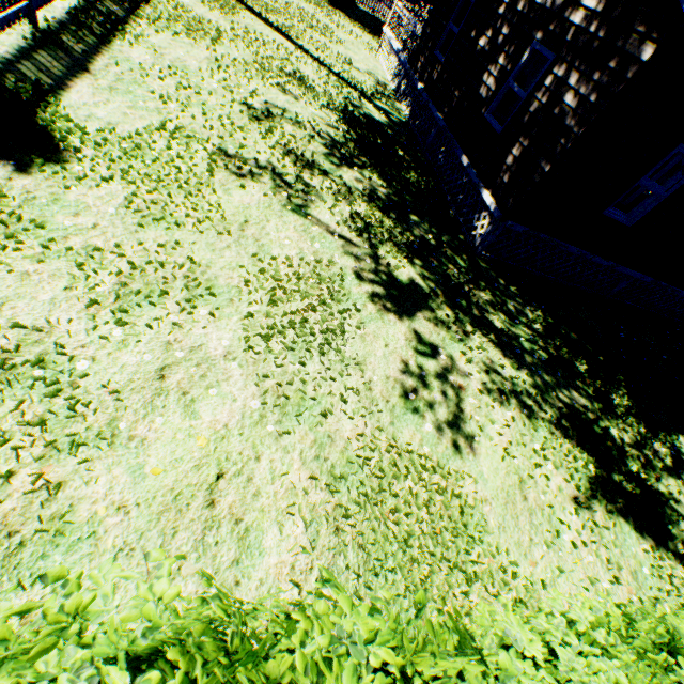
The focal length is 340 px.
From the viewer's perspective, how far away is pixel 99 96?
592 cm

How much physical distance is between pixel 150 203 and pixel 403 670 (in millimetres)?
5736

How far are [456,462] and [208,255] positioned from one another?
4405 millimetres

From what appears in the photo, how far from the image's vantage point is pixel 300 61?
1133 centimetres

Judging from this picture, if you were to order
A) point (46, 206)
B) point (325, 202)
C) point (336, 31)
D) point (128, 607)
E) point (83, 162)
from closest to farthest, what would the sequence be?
point (128, 607)
point (46, 206)
point (83, 162)
point (325, 202)
point (336, 31)

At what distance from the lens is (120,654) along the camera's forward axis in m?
0.96

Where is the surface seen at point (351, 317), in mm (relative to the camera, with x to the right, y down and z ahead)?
(138, -365, 5191)

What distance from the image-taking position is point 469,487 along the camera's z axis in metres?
4.35

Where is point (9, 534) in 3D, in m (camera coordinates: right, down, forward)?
(-2.42, 1.40, 2.48)

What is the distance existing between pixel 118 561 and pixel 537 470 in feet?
16.9

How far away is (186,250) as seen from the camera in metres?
4.71

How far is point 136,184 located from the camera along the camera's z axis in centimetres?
503

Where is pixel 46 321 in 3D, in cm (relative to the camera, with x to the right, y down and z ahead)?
(-296, -21, 342)

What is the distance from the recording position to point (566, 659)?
190cm

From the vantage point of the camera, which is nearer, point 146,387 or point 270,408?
point 146,387

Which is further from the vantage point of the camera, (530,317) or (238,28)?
(238,28)

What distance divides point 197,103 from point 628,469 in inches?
426

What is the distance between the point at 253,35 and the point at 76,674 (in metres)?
15.0

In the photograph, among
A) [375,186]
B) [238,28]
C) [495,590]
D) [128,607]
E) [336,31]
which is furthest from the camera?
[336,31]

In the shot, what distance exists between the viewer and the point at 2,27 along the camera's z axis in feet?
18.2

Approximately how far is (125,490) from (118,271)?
2.49m

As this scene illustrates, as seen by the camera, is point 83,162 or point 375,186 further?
point 375,186

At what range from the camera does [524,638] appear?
192cm
